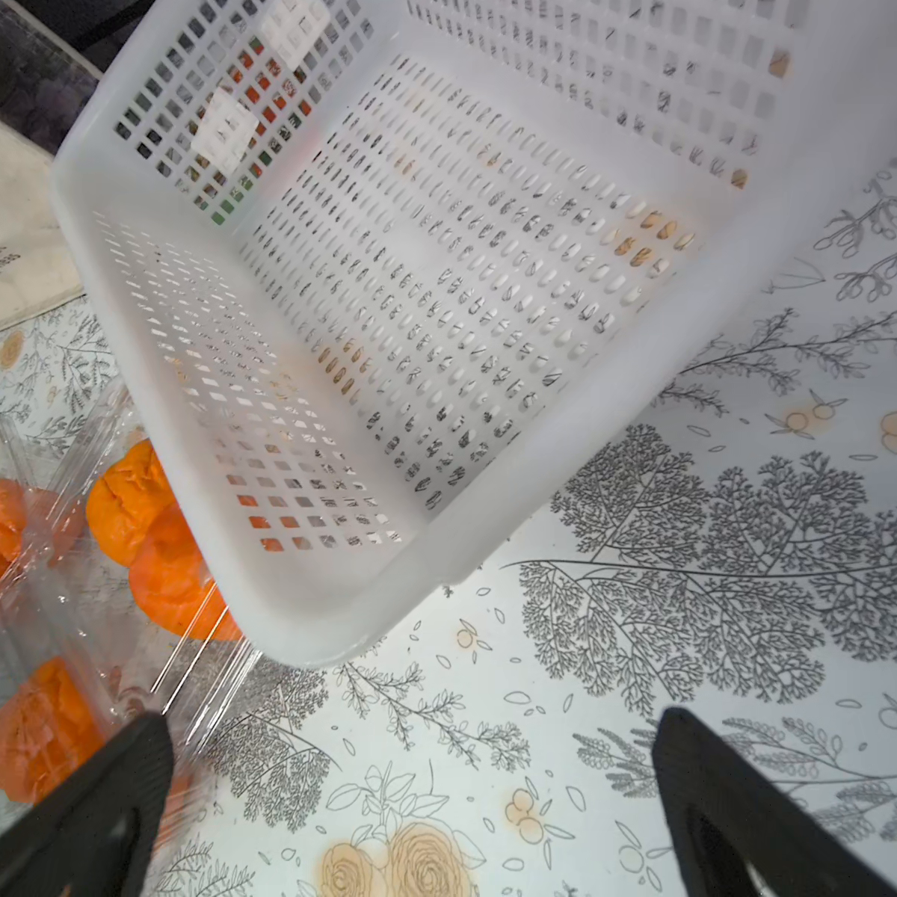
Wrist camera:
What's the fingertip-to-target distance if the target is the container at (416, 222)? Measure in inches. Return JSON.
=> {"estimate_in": 10.9}
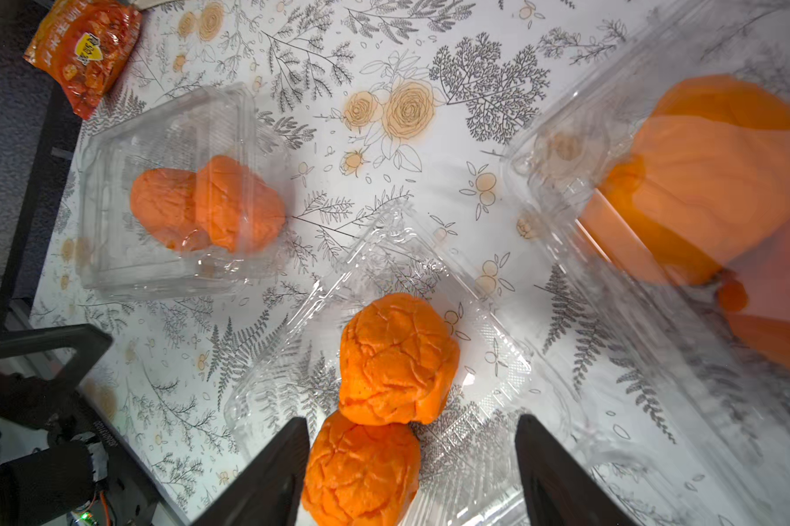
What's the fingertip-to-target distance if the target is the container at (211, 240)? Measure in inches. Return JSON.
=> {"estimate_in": 7.8}
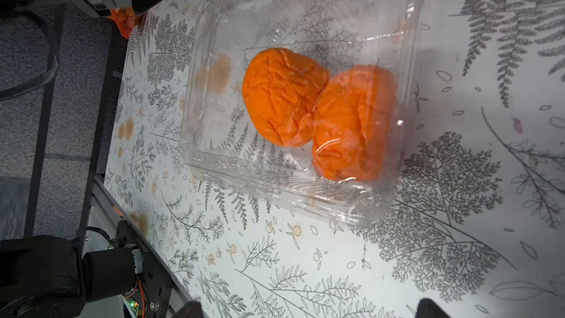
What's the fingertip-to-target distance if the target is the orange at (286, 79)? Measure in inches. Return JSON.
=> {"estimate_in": 4.8}
